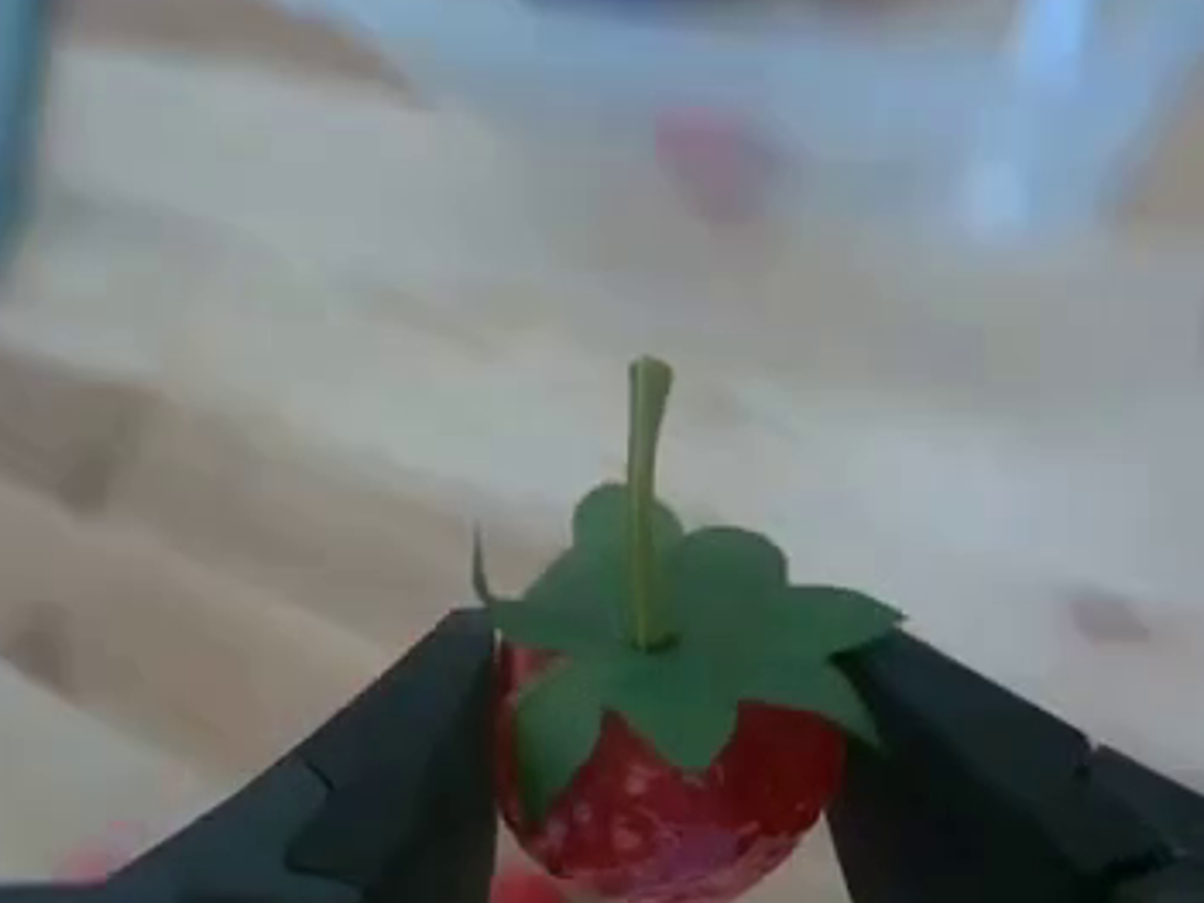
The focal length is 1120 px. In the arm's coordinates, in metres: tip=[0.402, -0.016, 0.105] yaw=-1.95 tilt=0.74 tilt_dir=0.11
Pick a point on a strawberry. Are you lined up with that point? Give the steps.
Strawberry: pixel (663, 733)
Spot straight below the gripper: (659, 646)
Offset right in the image ≈ 0.007 m
Offset up in the image ≈ -0.009 m
Image right, in the arm's axes = (cos(yaw), sin(yaw)) = (cos(-1.95), sin(-1.95)) = (-0.370, -0.929)
Image up, in the arm's axes = (-sin(yaw), cos(yaw)) = (0.929, -0.370)
Move = offset right * image right + offset up * image up = 0.007 * (-0.370, -0.929) + (-0.009) * (0.929, -0.370) = (-0.011, -0.003) m
Goal = tip + move = (0.402, -0.016) + (-0.011, -0.003) = (0.391, -0.019) m
Length of the move = sqrt((-0.011)^2 + (-0.003)^2) = 0.011 m
Lined up (within 0.02 m)? 0.011 < 0.02, so yes
